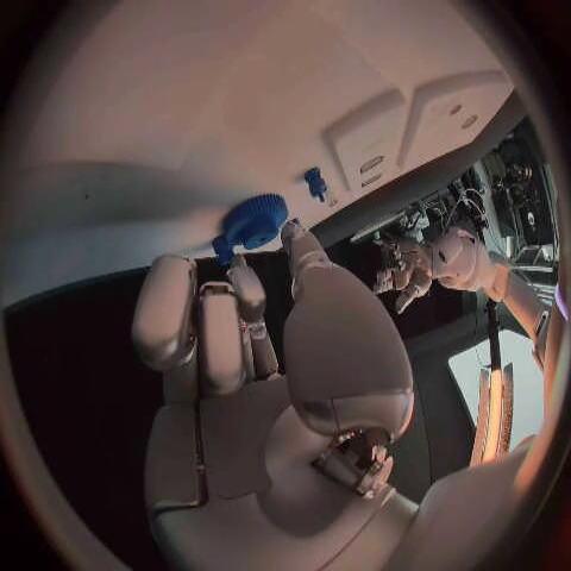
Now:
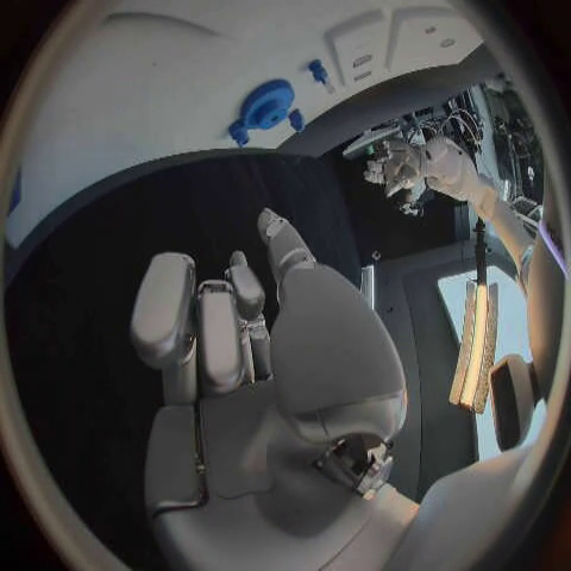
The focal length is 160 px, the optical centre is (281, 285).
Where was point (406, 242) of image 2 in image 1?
[414, 323]
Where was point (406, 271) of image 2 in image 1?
[415, 354]
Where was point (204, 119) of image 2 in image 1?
[177, 236]
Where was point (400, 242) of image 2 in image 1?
[408, 324]
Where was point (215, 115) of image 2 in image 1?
[191, 231]
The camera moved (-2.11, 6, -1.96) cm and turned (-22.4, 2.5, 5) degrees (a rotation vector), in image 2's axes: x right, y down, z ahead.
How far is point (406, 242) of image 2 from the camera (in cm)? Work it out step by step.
In image 1: (414, 323)
Lens distortion: too large to triangulate
Depth ≈ 217.2 cm
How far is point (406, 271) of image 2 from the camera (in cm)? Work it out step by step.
In image 1: (415, 354)
Lens distortion: too large to triangulate
Depth ≈ 209.9 cm
